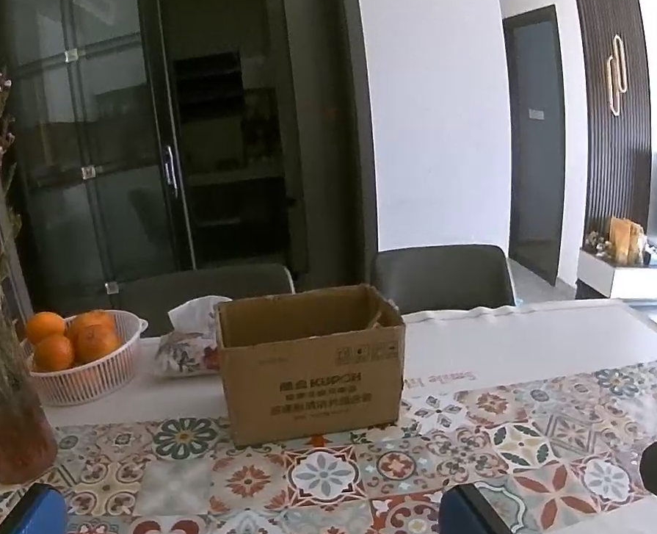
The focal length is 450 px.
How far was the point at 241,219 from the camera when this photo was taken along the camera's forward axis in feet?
6.563

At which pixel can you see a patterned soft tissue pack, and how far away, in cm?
(189,352), 71.6 cm

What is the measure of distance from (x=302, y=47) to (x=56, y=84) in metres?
0.997

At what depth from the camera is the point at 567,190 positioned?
9.521ft

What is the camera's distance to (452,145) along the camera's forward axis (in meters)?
1.705

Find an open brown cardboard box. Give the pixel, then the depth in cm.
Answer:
(311, 367), 53.8 cm

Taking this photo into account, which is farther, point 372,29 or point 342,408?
point 372,29

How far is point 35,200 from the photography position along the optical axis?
1.593 m

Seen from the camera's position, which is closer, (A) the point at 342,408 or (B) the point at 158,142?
(A) the point at 342,408

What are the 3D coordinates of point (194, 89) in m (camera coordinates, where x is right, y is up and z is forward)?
(-0.527, 0.770, 1.754)

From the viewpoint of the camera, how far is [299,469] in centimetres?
51.3

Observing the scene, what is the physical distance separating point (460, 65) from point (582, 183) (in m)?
1.652

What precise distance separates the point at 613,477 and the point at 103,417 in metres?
0.758

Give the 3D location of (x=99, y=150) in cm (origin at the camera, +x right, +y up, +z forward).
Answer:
(-87.6, 50.0, 159.7)

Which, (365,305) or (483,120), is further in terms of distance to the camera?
(483,120)

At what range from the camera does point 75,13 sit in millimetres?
1400

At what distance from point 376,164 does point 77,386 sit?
1.335 m

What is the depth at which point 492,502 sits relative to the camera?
0.447 meters

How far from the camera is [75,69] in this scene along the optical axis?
147.8 cm
